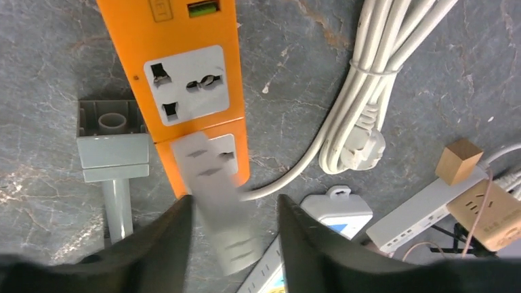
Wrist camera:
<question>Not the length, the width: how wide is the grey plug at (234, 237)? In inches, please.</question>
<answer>roughly 0.8 in</answer>
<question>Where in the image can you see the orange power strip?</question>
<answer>(177, 40)</answer>
